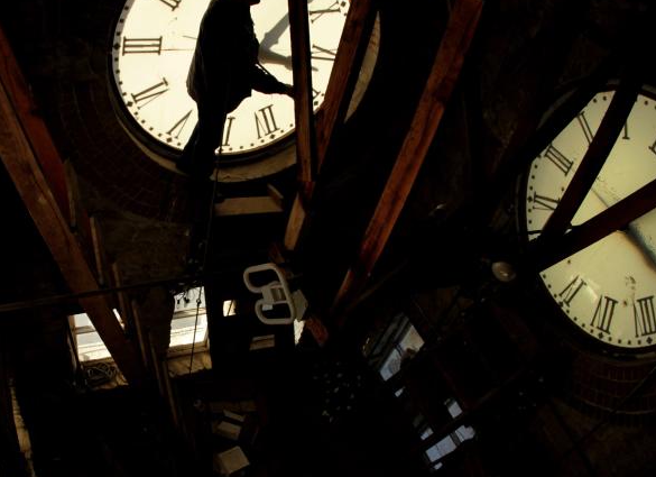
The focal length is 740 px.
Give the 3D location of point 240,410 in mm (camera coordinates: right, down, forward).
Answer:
(-679, 1336, 5648)

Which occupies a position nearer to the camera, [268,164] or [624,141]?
[624,141]

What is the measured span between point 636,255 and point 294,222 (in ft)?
5.79

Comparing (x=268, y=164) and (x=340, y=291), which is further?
(x=268, y=164)

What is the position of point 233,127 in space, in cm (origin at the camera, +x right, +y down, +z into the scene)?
(-63, -74, 496)

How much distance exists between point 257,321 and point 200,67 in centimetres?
209

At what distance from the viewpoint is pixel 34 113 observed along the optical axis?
3.10 m

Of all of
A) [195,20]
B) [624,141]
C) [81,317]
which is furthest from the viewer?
[81,317]

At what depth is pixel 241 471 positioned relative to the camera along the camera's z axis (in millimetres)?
4978

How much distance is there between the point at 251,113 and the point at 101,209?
46.8 inches

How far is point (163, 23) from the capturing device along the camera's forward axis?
14.6 feet

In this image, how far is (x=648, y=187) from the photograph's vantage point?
3152 millimetres

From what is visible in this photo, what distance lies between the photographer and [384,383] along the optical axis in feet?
18.2

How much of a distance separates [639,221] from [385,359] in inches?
112

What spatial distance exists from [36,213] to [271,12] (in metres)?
2.27

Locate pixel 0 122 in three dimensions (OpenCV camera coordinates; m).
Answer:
(-1.24, -0.44, 2.72)

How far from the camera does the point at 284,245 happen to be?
459 centimetres

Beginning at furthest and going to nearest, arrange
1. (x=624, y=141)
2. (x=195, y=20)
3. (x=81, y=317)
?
(x=81, y=317) > (x=195, y=20) > (x=624, y=141)

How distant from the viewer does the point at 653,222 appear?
144 inches

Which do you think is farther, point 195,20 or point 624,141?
point 195,20

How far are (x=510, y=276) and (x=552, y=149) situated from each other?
1.09 m

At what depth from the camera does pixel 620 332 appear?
3954mm

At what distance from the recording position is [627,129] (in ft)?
12.3
